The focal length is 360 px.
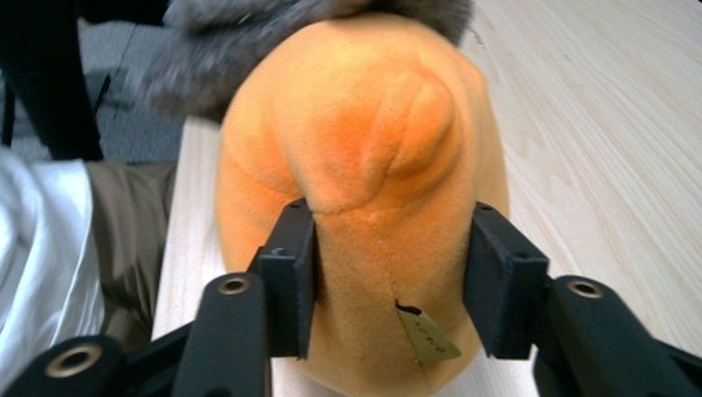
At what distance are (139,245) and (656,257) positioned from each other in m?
0.367

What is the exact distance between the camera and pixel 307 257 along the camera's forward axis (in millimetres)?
76

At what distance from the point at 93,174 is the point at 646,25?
59.1 cm

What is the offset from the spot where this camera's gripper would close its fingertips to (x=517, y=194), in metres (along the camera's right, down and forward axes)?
(0.102, -0.009, 0.125)

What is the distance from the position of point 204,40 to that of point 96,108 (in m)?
1.339

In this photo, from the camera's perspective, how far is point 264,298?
6.5 cm

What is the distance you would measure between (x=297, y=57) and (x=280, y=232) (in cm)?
4.3

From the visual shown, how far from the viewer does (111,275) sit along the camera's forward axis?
279mm

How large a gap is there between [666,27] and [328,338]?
1.743 feet

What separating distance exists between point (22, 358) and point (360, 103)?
0.867ft

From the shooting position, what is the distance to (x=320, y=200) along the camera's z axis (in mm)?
82

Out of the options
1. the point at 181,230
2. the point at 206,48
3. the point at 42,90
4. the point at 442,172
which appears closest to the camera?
the point at 442,172

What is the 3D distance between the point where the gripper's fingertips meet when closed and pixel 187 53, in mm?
100

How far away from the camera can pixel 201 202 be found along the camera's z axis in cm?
21.3

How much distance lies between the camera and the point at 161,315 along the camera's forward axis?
0.173 metres

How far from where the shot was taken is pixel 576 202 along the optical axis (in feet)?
0.779

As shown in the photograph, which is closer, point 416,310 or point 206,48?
point 416,310

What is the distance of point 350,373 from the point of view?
9.3 cm

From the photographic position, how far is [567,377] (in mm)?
63

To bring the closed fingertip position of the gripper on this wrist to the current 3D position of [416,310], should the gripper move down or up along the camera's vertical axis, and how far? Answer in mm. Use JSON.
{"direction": "down", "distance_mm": 20}

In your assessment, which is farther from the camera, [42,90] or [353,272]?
[42,90]

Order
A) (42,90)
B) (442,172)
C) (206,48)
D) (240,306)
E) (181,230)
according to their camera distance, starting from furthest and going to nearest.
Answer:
1. (42,90)
2. (181,230)
3. (206,48)
4. (442,172)
5. (240,306)

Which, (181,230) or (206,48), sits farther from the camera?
(181,230)

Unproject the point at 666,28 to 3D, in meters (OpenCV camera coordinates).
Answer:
(0.355, -0.191, 0.403)

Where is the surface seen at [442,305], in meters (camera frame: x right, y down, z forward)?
(0.023, 0.027, 0.090)

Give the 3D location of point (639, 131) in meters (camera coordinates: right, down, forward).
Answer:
(0.234, -0.054, 0.288)

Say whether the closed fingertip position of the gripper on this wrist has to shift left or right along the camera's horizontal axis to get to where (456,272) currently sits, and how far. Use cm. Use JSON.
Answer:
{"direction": "right", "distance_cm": 1.7}
